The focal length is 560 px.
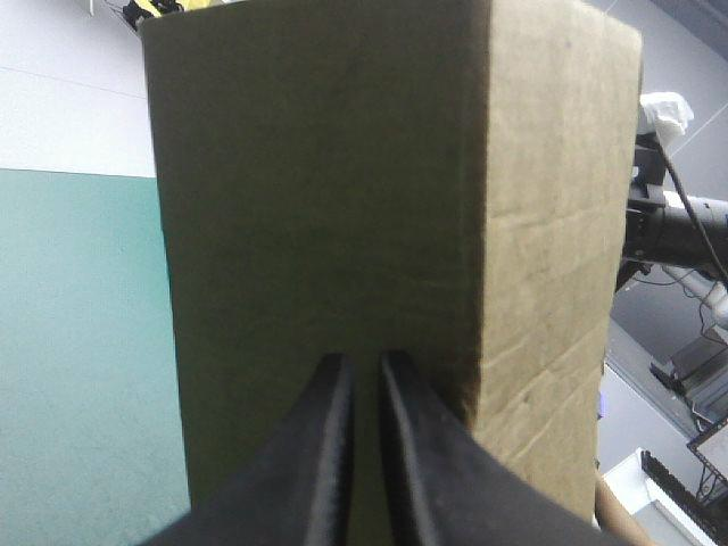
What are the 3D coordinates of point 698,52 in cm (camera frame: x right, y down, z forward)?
(149.0, -84.6, 249.6)

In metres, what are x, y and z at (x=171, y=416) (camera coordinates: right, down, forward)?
(-0.179, 0.164, 0.540)

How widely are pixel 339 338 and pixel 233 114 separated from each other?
0.06 metres

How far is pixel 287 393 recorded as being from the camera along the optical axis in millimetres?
135

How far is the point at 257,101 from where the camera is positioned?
0.404ft

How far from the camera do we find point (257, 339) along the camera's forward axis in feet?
0.45

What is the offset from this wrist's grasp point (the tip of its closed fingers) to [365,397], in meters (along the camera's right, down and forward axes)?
(0.000, 0.002, 0.003)

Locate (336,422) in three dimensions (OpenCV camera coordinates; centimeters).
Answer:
(-0.4, 2.8, 8.9)

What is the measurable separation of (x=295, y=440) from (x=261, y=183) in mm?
63

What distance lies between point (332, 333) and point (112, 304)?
55.2 centimetres

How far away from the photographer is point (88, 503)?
1.395ft

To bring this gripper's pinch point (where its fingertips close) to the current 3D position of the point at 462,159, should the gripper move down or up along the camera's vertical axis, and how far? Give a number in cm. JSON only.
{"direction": "up", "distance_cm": 4.7}

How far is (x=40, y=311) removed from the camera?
0.54 m

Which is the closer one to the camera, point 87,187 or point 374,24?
point 374,24

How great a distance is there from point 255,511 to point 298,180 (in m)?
0.07

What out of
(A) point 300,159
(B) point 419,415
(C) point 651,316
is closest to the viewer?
(B) point 419,415

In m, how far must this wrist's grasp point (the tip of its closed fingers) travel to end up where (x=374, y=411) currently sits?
0.006

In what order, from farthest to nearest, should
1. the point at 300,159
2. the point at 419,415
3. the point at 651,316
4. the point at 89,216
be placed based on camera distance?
the point at 651,316 → the point at 89,216 → the point at 300,159 → the point at 419,415

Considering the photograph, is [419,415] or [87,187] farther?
[87,187]

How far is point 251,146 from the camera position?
126 mm

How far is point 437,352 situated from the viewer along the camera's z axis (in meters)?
0.11

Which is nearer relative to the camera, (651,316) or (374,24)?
(374,24)

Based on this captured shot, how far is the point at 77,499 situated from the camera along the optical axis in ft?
1.38

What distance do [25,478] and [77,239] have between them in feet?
1.03

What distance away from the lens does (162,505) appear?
0.46 meters

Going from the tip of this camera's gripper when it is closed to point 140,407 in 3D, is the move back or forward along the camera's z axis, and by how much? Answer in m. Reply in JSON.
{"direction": "forward", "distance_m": 0.405}
